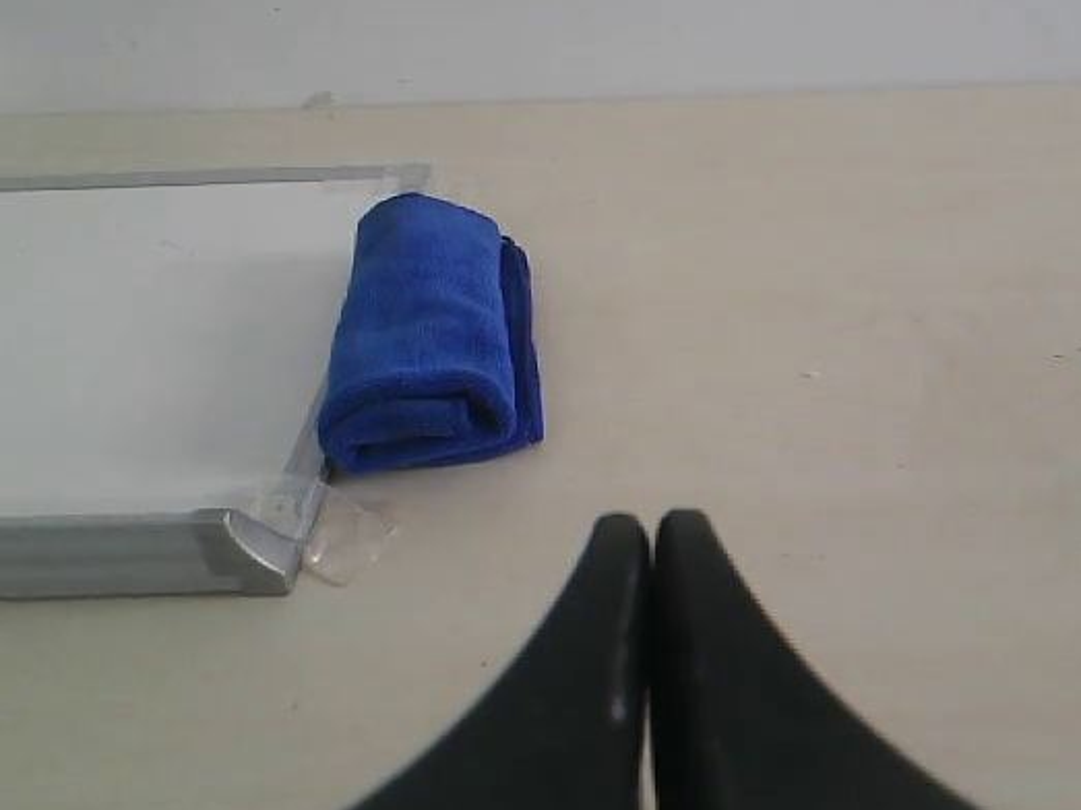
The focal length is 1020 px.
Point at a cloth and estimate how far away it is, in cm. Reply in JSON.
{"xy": [435, 385], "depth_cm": 37.0}
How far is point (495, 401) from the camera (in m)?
0.378
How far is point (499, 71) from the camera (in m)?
0.644
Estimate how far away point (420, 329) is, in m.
0.400
